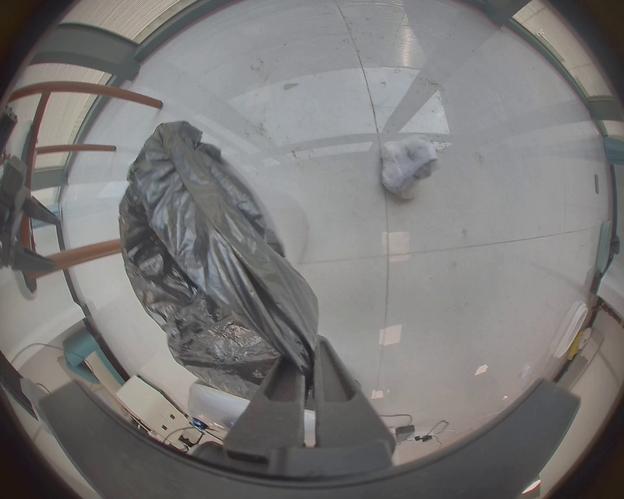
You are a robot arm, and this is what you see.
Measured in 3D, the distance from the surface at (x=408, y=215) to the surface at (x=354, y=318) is 26.8cm.
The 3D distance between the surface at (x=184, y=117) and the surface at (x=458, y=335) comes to 98.3cm.
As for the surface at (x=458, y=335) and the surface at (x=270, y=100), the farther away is the surface at (x=458, y=335).
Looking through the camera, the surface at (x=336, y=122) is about 28.4cm away.
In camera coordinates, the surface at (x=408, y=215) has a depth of 31.4cm.
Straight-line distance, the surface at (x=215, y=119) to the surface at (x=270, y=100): 14.4cm.
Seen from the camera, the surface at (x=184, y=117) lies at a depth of 30.7cm.
